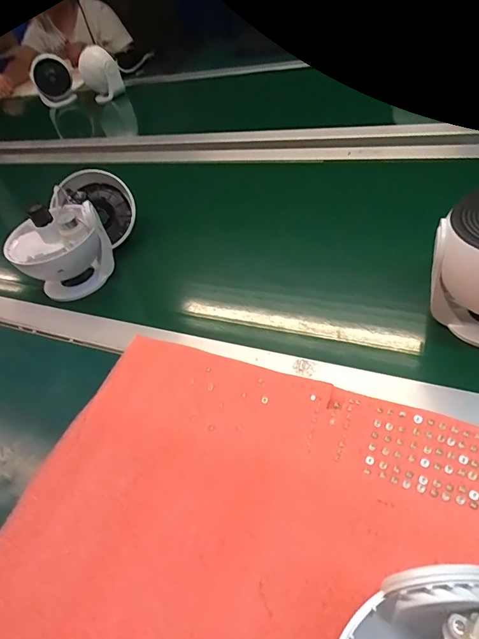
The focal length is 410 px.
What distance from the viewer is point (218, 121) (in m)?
1.494

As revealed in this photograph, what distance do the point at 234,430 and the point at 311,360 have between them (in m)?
0.102

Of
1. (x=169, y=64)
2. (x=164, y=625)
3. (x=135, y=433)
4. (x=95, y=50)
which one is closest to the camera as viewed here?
(x=164, y=625)

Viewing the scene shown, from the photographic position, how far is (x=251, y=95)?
1.513m

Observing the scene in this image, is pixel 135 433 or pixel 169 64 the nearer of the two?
pixel 135 433

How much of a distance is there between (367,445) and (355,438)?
0.034 ft

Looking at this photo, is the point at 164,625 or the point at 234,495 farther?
the point at 234,495

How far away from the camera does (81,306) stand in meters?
0.542

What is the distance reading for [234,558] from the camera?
0.886 ft

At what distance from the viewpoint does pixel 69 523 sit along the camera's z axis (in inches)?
12.29

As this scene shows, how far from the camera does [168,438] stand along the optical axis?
0.340 m

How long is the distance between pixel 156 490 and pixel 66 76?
1.283m

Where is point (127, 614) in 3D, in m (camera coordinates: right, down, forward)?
(-0.071, 0.188, 0.262)

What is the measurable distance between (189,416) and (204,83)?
4.460 ft

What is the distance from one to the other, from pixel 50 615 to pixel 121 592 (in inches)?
2.03

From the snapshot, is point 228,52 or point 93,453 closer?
point 93,453

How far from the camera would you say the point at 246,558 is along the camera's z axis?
26.8 cm

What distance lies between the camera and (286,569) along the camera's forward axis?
0.260 meters

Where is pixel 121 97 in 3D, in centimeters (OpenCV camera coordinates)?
(-33.7, -63.3, 117.1)

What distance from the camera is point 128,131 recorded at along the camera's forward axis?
1234mm

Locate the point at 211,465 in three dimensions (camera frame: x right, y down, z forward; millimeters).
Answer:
(-22, 112, 317)

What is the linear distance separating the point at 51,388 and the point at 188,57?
1.242 meters

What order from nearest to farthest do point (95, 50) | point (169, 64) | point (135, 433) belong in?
1. point (135, 433)
2. point (95, 50)
3. point (169, 64)
